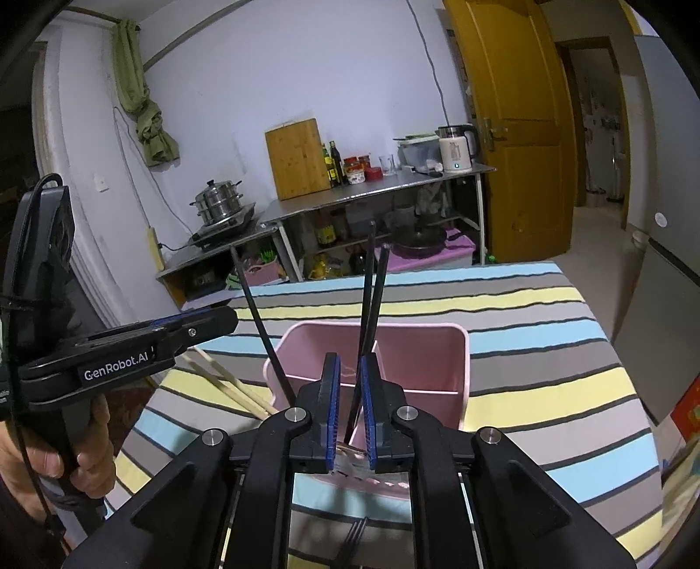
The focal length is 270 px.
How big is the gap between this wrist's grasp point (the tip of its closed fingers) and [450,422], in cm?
9.0

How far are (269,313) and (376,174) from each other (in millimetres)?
1146

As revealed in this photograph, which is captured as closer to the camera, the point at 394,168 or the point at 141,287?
the point at 141,287

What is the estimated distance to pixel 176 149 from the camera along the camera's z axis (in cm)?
124.5

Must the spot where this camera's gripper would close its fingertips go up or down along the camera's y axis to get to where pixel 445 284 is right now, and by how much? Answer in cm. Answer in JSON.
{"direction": "up", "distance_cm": 5.3}

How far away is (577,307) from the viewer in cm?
31.0

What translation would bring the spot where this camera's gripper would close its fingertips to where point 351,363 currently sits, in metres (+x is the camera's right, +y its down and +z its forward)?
(0.002, 0.024, 0.103)

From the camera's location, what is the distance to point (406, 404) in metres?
0.085

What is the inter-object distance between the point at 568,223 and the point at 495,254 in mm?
752

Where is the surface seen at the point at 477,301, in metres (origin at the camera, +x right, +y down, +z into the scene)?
(0.209, 0.013, 0.404)

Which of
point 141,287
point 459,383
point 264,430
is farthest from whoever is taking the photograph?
point 141,287

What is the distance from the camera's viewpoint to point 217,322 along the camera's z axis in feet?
0.503

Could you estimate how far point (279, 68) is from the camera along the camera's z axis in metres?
1.117

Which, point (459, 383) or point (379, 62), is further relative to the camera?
point (379, 62)

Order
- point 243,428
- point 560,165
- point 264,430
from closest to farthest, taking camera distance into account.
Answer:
point 264,430
point 243,428
point 560,165

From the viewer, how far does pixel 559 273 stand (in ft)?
1.320

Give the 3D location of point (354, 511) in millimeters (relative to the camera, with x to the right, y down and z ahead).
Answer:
(5, 205, 194)

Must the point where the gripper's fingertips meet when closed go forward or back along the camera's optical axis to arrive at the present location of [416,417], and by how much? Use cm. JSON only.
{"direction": "back", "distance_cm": 5.4}

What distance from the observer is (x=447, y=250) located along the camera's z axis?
1.341 meters

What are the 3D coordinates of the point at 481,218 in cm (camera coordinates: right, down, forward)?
(70.1, -39.6, 125.4)

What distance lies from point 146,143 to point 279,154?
2.884ft

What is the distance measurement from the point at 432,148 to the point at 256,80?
3.603 feet

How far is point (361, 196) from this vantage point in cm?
114.4

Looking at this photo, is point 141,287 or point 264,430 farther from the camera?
point 141,287

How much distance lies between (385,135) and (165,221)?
4.646 feet

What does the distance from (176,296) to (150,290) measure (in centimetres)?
18.5

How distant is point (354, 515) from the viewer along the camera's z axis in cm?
19.0
